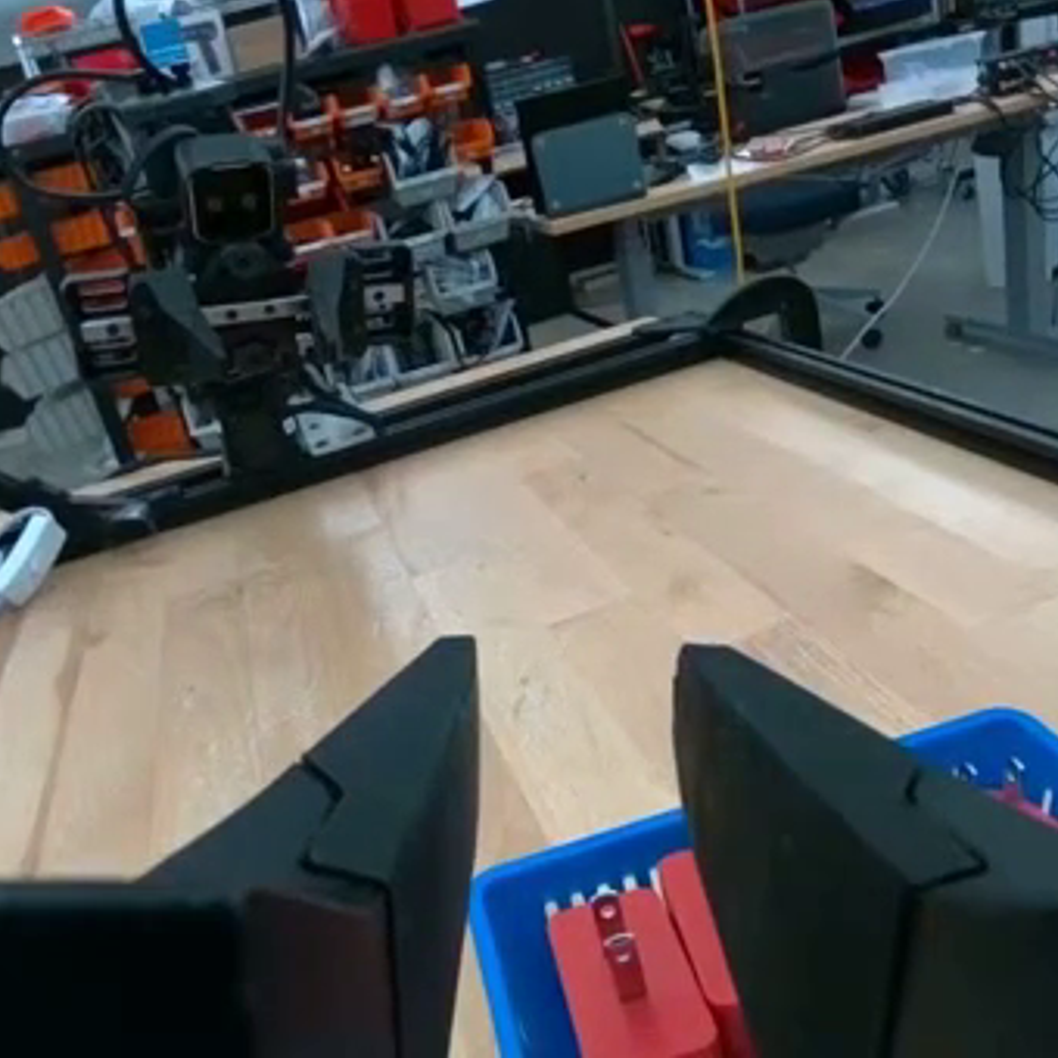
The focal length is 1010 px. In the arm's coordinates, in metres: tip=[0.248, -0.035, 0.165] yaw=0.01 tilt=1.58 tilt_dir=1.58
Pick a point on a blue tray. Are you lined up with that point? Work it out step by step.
Blue tray: pixel (991, 745)
Going straight down, the gripper lands: below the picture
Offset right in the picture ≈ 0.095 m
Offset up in the picture ≈ 0.122 m
Picture right, in the arm's axes = (cos(yaw), sin(yaw)) = (cos(0.01), sin(0.01)) = (1.000, 0.010)
Picture up, in the arm's axes = (-sin(yaw), cos(yaw)) = (-0.010, 1.000)
Move = offset right × picture right + offset up × picture up = 0.095 × (1.000, 0.010) + 0.122 × (-0.010, 1.000) = (0.094, 0.123) m
New position = tip + move = (0.248, -0.035) + (0.094, 0.123) = (0.342, 0.088) m
Distance to move = √(0.094² + 0.123²) = 0.155 m
Lined up (within 0.02 m)? 0.155 ≥ 0.02, so no
